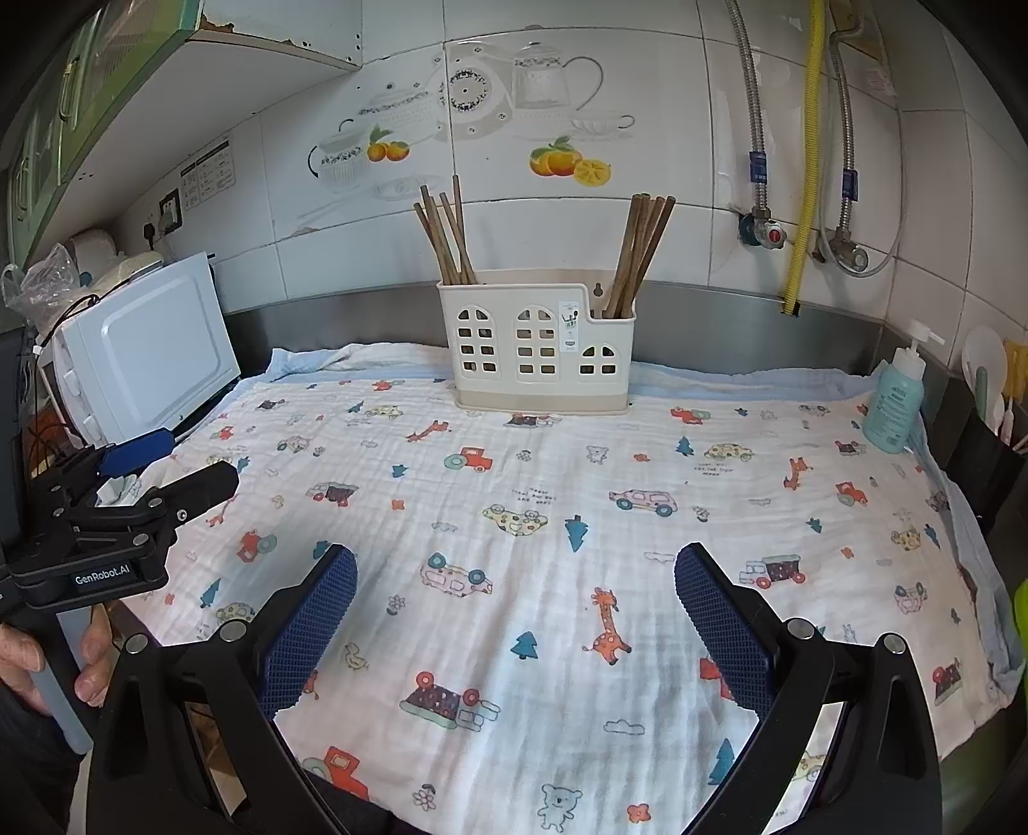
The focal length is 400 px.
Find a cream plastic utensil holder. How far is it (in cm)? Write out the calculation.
Location: (530, 349)
Edge pixels: (448, 342), (631, 341)
Apparent size = √((631 − 448)² + (342 − 341)²) = 183 px
True size ≈ 18.7 cm
Distance = focal length × true size / apparent size = 400 × 18.7 / 183 = 40.9 cm
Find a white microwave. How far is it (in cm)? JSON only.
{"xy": [180, 358], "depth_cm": 44.9}
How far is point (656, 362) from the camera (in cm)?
50.4
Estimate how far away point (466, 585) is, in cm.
25.4
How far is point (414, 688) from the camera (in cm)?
19.2
